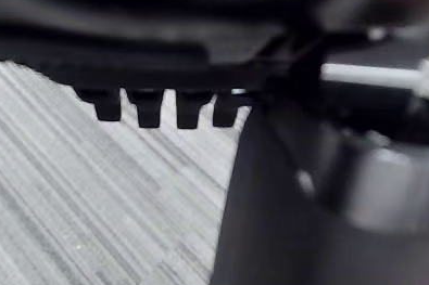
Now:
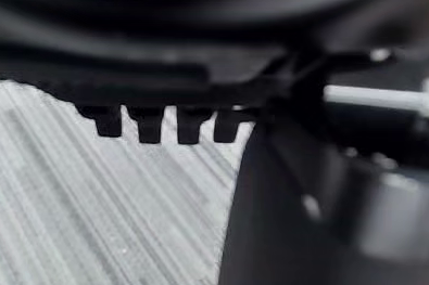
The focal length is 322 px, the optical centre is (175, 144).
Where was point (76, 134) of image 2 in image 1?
[20, 138]
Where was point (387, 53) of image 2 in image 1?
moved
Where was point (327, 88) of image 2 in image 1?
moved
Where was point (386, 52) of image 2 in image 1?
moved
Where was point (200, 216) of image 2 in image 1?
[153, 203]
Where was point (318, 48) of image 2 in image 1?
on the gripper
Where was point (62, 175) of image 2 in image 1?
[8, 179]
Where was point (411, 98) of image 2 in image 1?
moved
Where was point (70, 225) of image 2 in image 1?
[19, 229]
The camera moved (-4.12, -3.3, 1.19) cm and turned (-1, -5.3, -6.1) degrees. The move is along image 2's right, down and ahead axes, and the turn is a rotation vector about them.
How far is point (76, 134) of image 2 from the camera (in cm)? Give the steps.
Match in image 1: (20, 138)
Lens distortion: small
Corrected for the turn = (20, 138) rotated by (1, 5.3, 6.1) degrees = (57, 118)
Disparity in x = 57 - 76 = -19 px
Pixels from centre = 57 - 175 = -118 px
Depth = (focal length · move right - pixels from centre · move ahead) / disparity = (322 · (-4.12) - (-118) · 1.19) / (-19) = (-1326.64 - (-140.42)) / (-19) = -1186.22 / (-19) = 62.4 cm
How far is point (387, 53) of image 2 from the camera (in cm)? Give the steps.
Match in image 1: it moved, so can't triangulate
Estimated depth ≈ 5.2 cm
